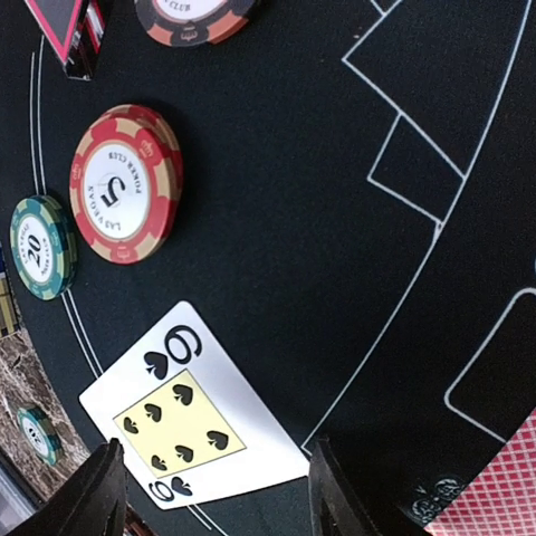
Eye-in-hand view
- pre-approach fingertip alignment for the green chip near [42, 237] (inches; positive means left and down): (+2.5, -1.6)
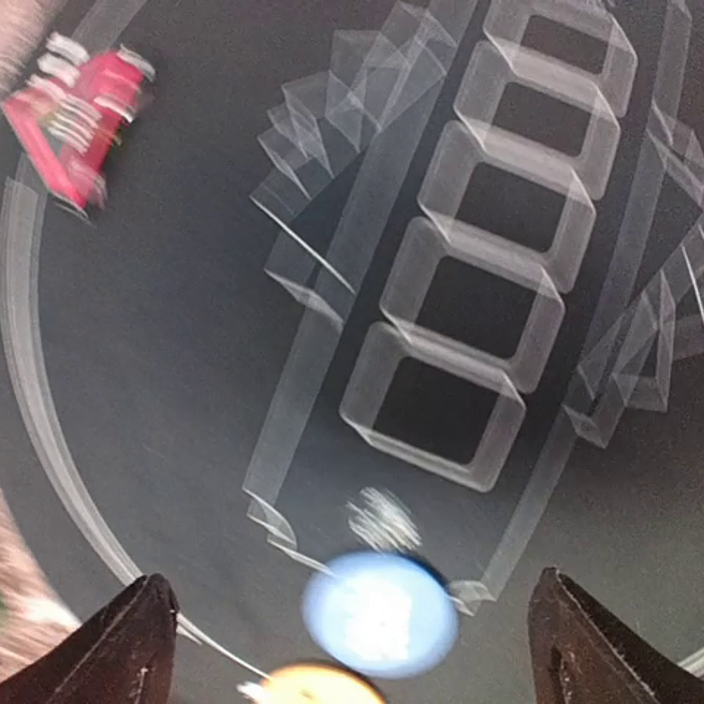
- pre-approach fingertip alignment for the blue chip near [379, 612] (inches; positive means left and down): (-0.4, +2.3)
